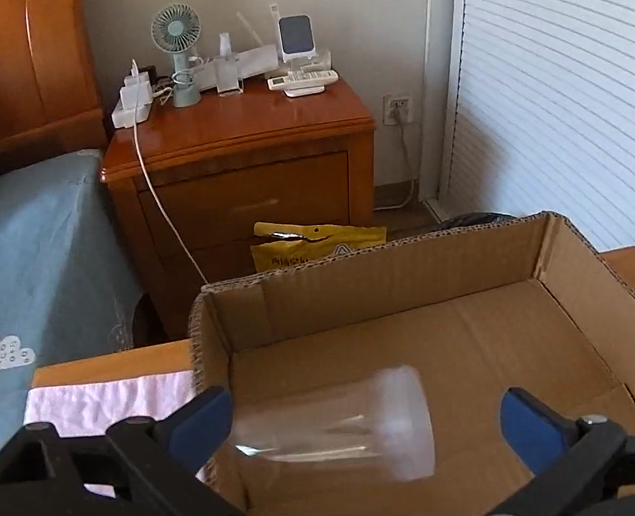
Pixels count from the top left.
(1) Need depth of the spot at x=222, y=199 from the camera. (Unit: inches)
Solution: 31.3 in
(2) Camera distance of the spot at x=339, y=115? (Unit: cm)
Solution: 76.8 cm
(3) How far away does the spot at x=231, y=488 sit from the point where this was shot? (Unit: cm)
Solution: 20.1 cm
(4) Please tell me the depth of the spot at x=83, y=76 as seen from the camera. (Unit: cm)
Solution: 76.6 cm
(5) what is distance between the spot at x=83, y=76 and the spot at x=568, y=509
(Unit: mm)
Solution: 949 mm
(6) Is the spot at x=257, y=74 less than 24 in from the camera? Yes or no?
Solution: no
